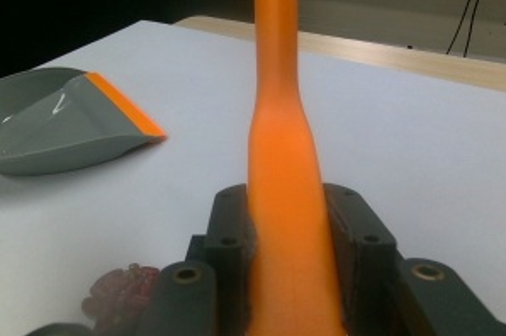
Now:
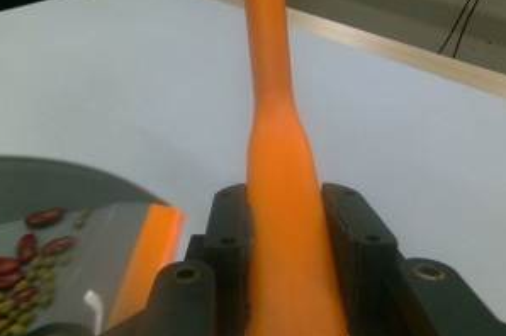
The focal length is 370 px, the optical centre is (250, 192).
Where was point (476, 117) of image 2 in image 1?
[421, 102]
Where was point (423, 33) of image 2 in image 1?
[434, 24]
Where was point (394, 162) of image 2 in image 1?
[337, 149]
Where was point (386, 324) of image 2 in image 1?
on the gripper
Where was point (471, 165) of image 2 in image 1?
[406, 144]
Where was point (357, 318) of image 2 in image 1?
on the gripper
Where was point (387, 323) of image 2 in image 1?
on the gripper
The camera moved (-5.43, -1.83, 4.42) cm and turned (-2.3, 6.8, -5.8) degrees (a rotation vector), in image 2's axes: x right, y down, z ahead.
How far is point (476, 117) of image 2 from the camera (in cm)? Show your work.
Match in image 1: (421, 102)
Lens distortion: small
Corrected for the turn = (421, 102) rotated by (2.3, -6.8, 5.8) degrees = (380, 106)
Parallax in x = 380 - 476 = -96 px
Pixels from centre = 380 - 250 = 130 px
Depth = (focal length * move right - pixels from centre * move ahead) / parallax = (370 * (-5.43) - 130 * 4.42) / (-96) = (-2009.1 - 574.6) / (-96) = -2583.7 / (-96) = 26.9 cm
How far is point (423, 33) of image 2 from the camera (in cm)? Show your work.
Match in image 1: (434, 24)
Lens distortion: small
Corrected for the turn = (434, 24) rotated by (2.3, -6.8, 5.8) degrees = (401, 32)
Parallax in x = 401 - 423 = -22 px
Pixels from centre = 401 - 250 = 151 px
Depth = (focal length * move right - pixels from centre * move ahead) / parallax = (370 * (-5.43) - 151 * 4.42) / (-22) = (-2009.1 - 667.42) / (-22) = -2676.52 / (-22) = 121.7 cm
